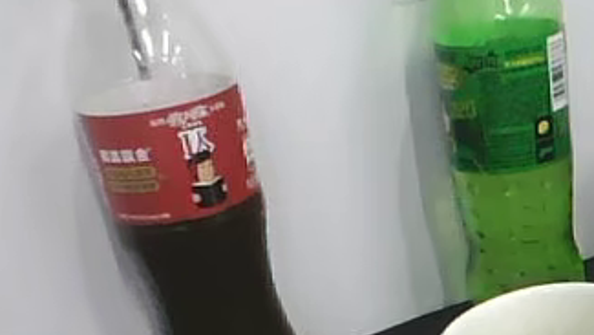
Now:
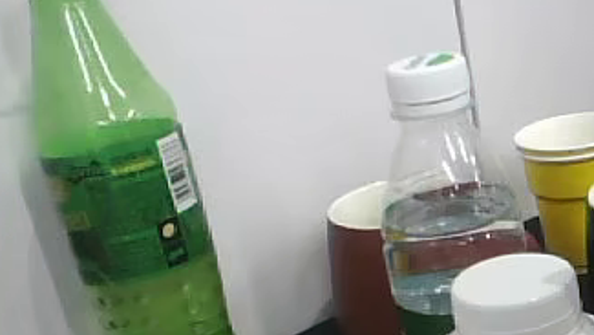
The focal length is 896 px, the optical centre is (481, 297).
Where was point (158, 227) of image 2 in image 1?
[534, 123]
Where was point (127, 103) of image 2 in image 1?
[523, 0]
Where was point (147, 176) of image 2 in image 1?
[534, 72]
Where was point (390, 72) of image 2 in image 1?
out of view
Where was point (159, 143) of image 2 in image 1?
[549, 41]
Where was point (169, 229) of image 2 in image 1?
[543, 126]
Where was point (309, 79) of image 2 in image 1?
out of view
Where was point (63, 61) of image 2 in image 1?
out of view
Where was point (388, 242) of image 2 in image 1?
out of view
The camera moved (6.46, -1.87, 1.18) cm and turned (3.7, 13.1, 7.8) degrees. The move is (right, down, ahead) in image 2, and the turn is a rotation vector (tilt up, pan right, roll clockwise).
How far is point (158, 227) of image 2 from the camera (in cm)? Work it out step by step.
Same point in image 1: (534, 123)
Lens distortion: small
With the camera's turn undone = (534, 123) rotated by (-3.7, -13.1, -7.8) degrees = (308, 189)
Shift in x = 308 − 158 = 150 px
Pixels from centre = 308 − 481 = -173 px
Depth = (focal length × move right − pixels from centre × move ahead) / shift = (896 × 6.46 − (-173) × 1.18) / 150 = (5788.16 − (-204.14)) / 150 = 5992.3 / 150 = 39.9 cm
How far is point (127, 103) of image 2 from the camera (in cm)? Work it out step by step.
Same point in image 1: (523, 0)
Lens distortion: small
With the camera's turn undone = (523, 0) rotated by (-3.7, -13.1, -7.8) degrees = (281, 69)
Shift in x = 281 − 127 = 154 px
Pixels from centre = 281 − 481 = -200 px
Depth = (focal length × move right − pixels from centre × move ahead) / shift = (896 × 6.46 − (-200) × 1.18) / 154 = (5788.16 − (-236)) / 154 = 6024.16 / 154 = 39.1 cm
